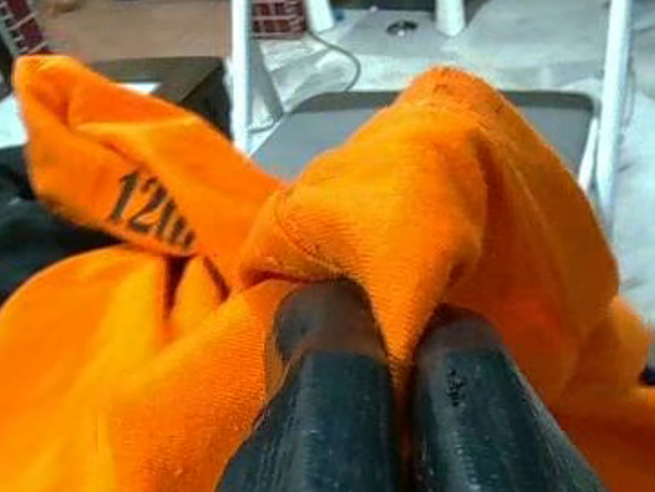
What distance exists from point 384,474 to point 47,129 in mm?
263

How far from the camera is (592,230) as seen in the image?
0.122m

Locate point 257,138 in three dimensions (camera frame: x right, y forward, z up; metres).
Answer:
(-0.084, 0.912, 0.132)

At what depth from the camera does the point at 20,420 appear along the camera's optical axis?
0.204m

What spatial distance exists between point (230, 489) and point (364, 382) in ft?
0.051

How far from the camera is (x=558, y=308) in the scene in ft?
0.355

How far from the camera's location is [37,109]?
0.296 meters

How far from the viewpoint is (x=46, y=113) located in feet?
0.968

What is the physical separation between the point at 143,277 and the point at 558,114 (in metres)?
0.681

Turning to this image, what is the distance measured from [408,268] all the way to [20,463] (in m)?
0.153

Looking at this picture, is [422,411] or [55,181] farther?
[55,181]

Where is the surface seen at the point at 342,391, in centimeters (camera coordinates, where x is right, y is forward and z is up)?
(0.1, 6.6, -1.3)

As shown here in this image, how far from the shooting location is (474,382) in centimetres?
6.7

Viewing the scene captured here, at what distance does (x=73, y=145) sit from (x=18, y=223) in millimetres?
38

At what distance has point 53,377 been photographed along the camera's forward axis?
0.710 feet

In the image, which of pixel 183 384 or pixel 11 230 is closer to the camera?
pixel 183 384

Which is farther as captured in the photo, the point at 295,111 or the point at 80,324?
the point at 295,111

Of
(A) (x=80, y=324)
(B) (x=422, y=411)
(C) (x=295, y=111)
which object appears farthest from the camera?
(C) (x=295, y=111)

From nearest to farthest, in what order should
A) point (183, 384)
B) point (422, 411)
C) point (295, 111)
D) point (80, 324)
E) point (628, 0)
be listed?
point (422, 411) < point (183, 384) < point (80, 324) < point (628, 0) < point (295, 111)

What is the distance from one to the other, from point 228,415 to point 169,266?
15.9 cm

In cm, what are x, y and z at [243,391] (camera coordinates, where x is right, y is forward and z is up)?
(-1.2, 10.2, -2.0)

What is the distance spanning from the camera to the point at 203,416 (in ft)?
0.337

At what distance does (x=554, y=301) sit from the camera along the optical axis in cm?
10.7
